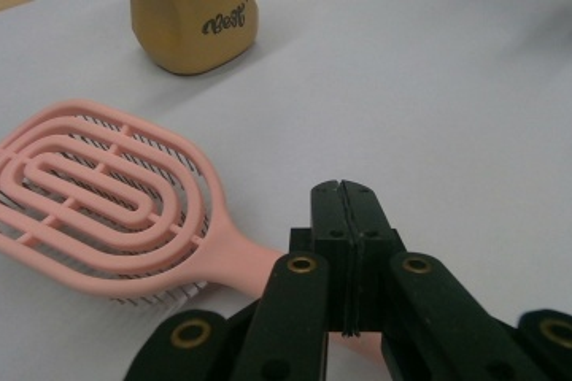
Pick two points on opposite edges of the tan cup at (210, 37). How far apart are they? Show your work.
Physical span: about 7.7 cm
Opposite edges: (137, 37), (255, 37)
Span in the image = 255 - 137 = 118 px
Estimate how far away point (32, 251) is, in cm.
12.2
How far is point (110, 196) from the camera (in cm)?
14.6
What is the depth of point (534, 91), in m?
0.246
